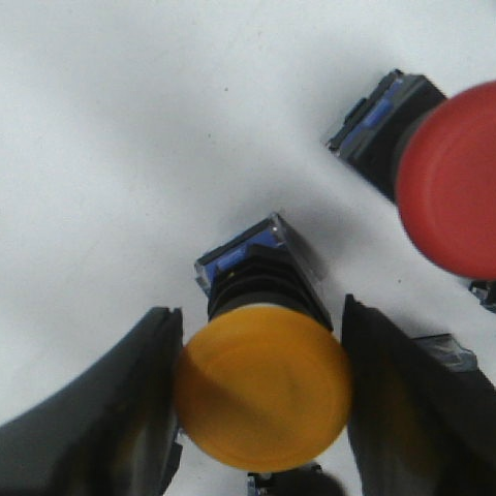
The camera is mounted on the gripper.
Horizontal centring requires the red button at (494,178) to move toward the left.
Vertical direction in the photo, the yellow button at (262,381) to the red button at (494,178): up.
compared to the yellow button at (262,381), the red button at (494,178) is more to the right in this shot.
